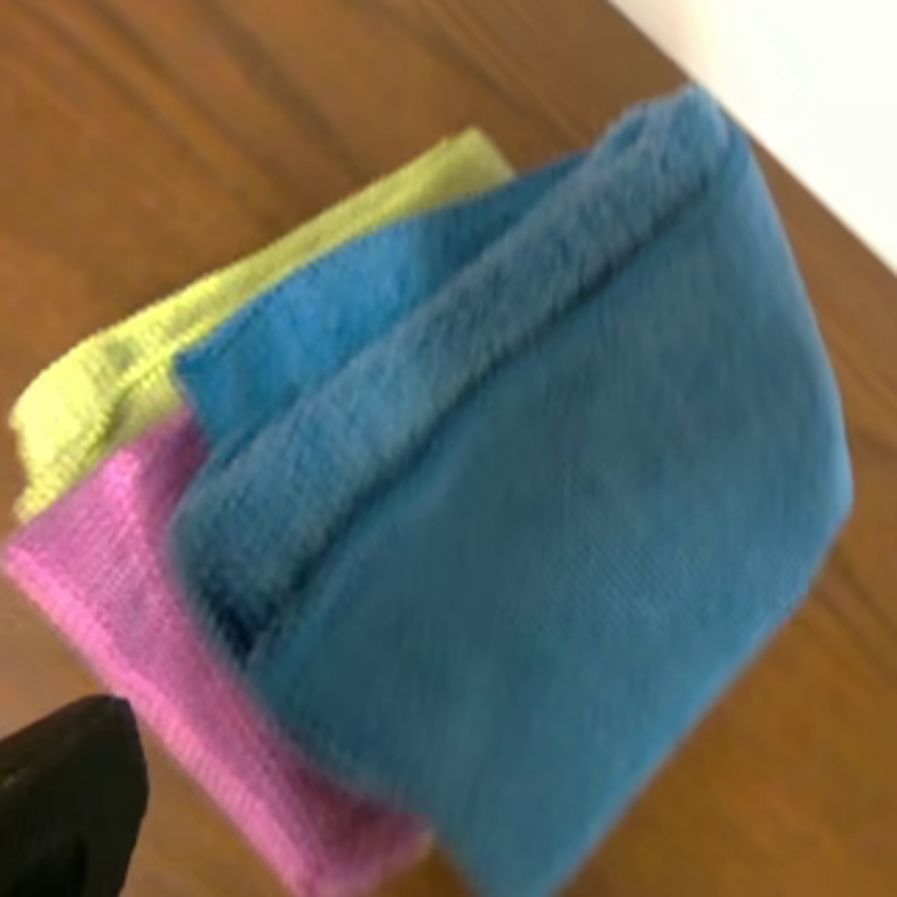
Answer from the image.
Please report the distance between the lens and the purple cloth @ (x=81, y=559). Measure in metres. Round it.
0.16 meters
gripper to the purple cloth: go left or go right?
Left
